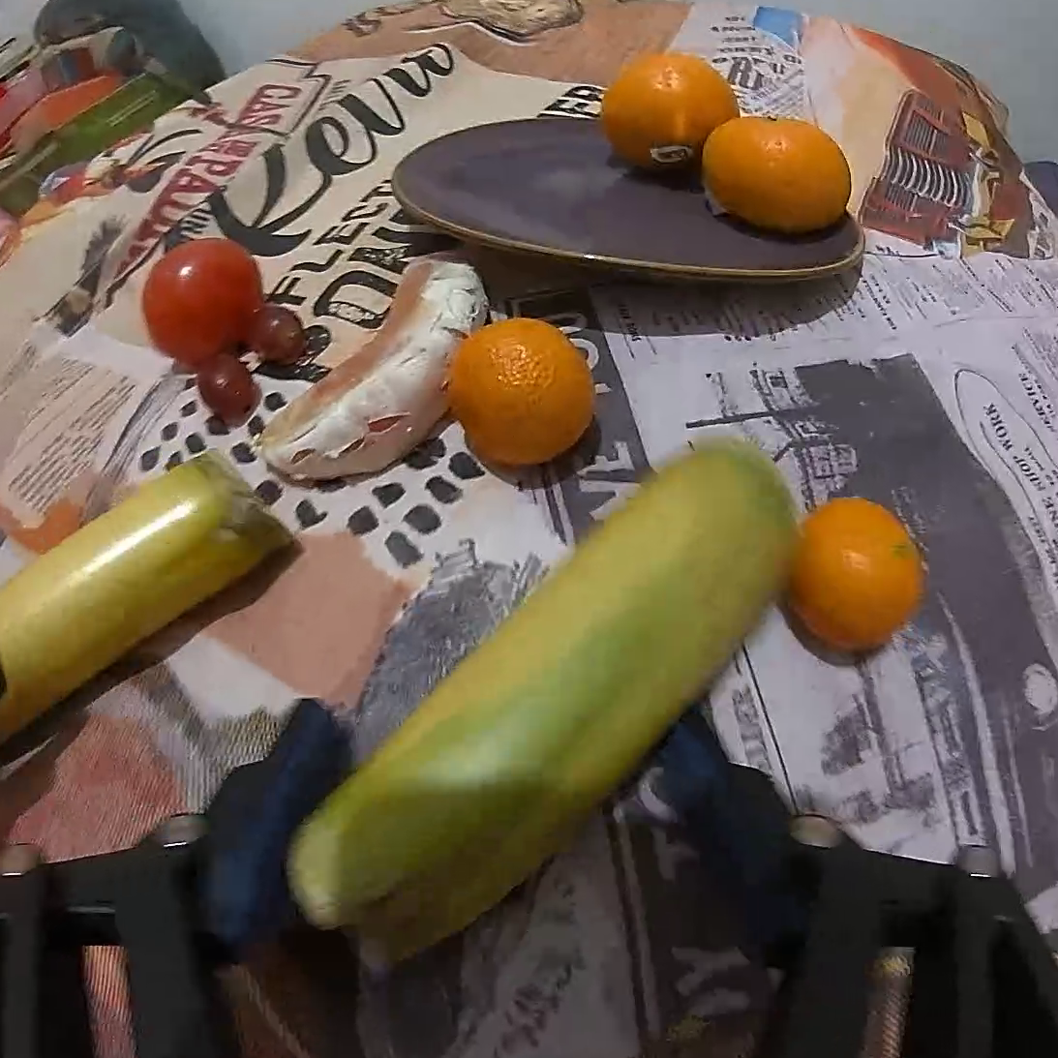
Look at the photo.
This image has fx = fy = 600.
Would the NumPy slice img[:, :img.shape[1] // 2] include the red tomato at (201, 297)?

Yes

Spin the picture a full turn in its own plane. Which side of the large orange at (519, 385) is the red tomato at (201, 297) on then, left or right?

Left

